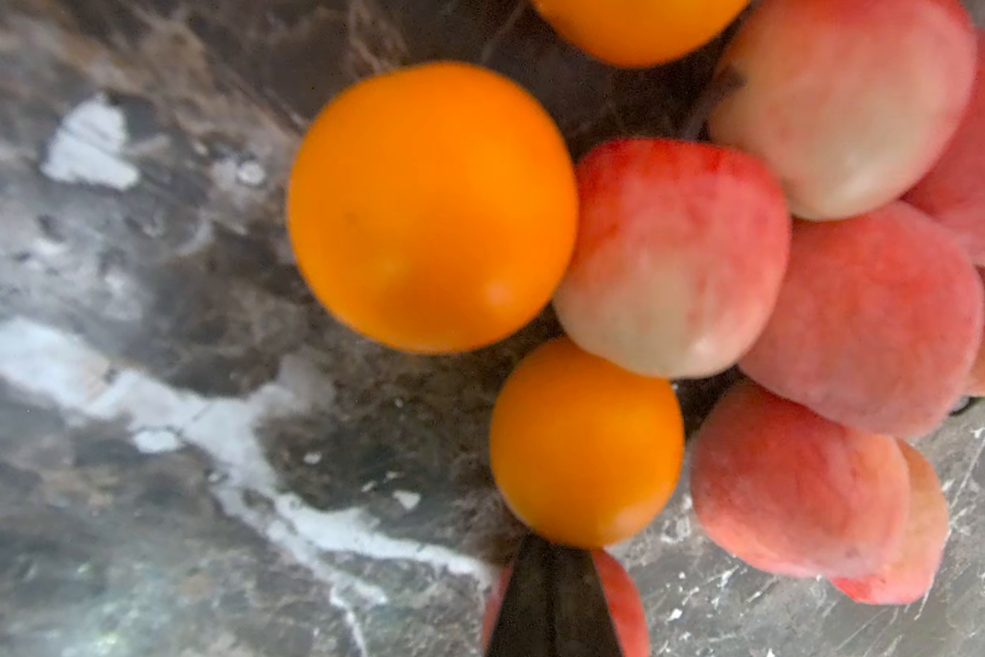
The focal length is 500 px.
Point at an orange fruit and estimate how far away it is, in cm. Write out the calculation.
Pixel: (587, 424)
Edges: (493, 411), (673, 489)
Span in the image = √((673 - 493)² + (489 - 411)²) = 196 px
Actual span ≈ 3.2 cm
Distance from the camera = focal length · actual span / span in the image = 500 · 3.2 / 196 = 8.2 cm
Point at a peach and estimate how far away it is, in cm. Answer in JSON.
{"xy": [865, 347], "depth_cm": 8.1}
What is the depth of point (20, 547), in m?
0.072
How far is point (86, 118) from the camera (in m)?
0.057
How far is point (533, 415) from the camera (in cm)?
8.0
